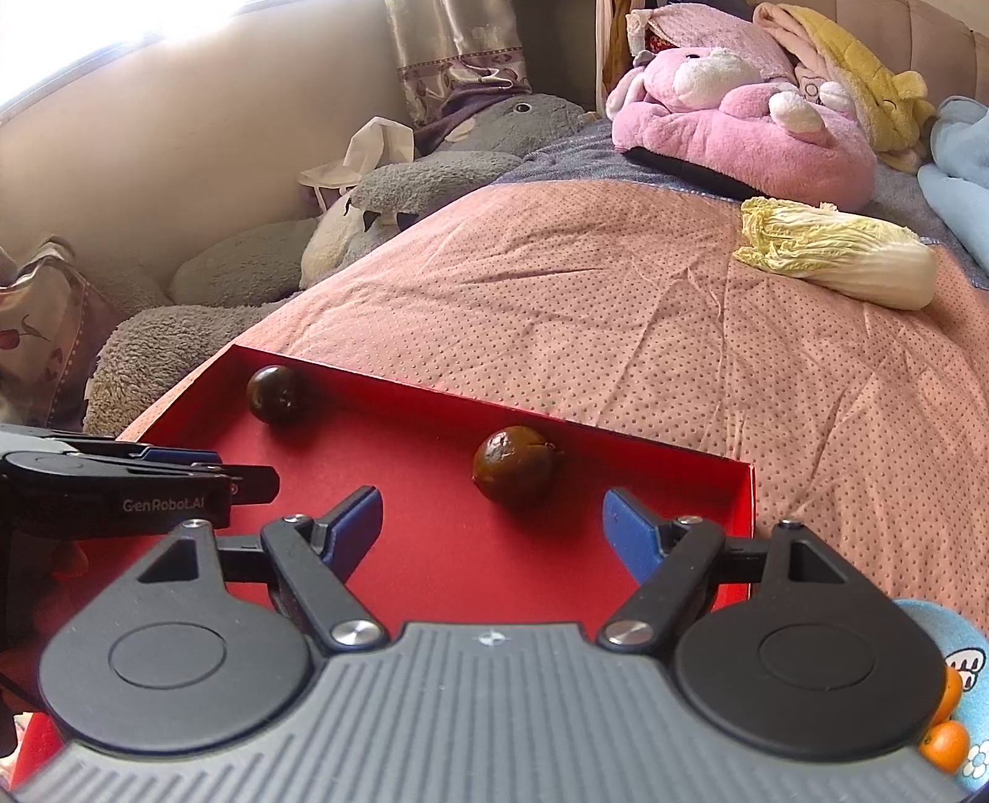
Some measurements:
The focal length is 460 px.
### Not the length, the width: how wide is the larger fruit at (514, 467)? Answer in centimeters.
My estimate is 3.6 cm.

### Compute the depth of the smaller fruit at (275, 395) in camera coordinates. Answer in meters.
It's about 0.257 m away.

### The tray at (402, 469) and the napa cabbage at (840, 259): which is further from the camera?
The napa cabbage is the more distant one.

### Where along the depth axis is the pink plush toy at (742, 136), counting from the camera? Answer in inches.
16.0 in or so.

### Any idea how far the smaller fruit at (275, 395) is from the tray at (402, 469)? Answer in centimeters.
Roughly 9.1 cm.

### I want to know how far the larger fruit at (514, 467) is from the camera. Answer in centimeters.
The larger fruit at (514, 467) sits about 20.9 cm away.

